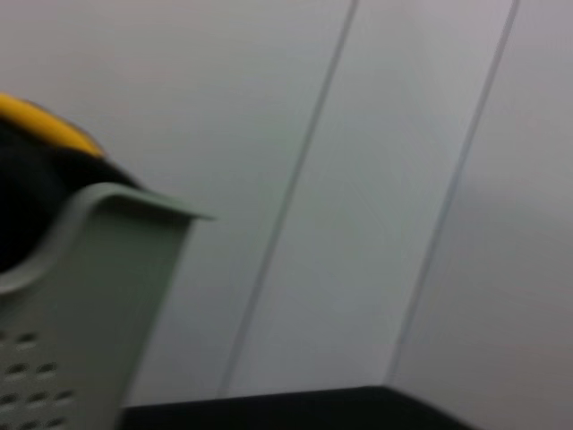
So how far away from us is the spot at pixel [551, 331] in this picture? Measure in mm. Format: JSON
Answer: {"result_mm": 724}
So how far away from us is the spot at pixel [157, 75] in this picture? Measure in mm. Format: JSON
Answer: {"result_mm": 443}
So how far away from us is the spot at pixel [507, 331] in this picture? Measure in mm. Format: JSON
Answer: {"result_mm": 750}
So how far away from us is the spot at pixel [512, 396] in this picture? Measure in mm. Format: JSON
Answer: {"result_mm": 728}
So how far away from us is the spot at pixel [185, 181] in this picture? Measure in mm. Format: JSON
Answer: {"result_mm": 486}
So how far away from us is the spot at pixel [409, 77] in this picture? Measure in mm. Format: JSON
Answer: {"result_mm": 653}
